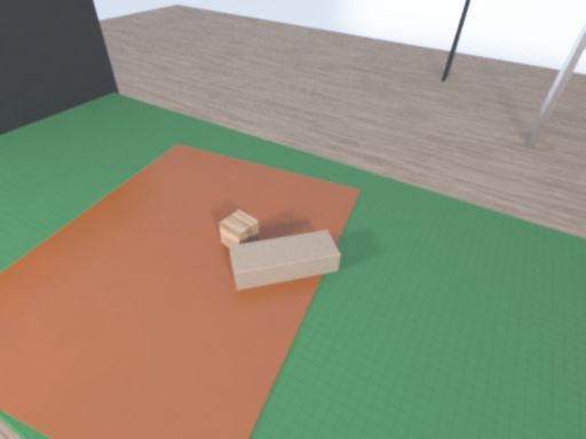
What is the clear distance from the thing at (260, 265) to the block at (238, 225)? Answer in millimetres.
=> 11 millimetres
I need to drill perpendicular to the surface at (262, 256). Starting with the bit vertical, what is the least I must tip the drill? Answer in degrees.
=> 0 deg
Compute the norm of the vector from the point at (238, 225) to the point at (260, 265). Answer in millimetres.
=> 66 millimetres
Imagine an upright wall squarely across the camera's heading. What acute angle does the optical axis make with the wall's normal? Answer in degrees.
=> 40 deg
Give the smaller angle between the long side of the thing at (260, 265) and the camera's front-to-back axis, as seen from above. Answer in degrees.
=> 72 deg
